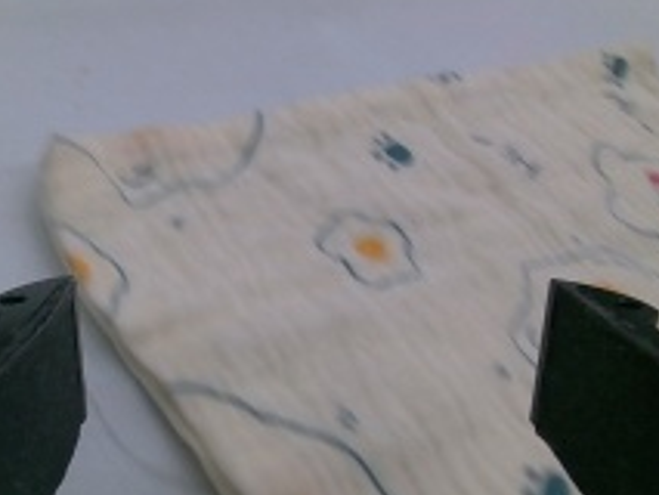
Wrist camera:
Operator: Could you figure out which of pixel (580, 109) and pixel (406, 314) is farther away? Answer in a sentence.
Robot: Pixel (580, 109) sits farther back.
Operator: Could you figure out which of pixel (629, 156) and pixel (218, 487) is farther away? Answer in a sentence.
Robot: Pixel (629, 156) sits farther back.
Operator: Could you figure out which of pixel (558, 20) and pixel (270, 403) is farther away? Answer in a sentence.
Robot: Pixel (558, 20) sits farther back.
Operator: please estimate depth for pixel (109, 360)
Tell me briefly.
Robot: Around 14.9 cm.
